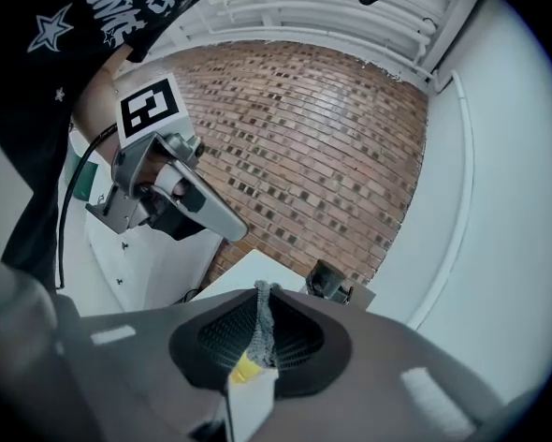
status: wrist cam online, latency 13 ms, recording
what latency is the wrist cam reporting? The wrist cam is reporting 13 ms latency.
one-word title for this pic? Gripper
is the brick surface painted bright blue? No, it's reddish-brown.
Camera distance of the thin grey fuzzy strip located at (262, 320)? 10 cm
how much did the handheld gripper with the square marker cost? can't tell from the photo
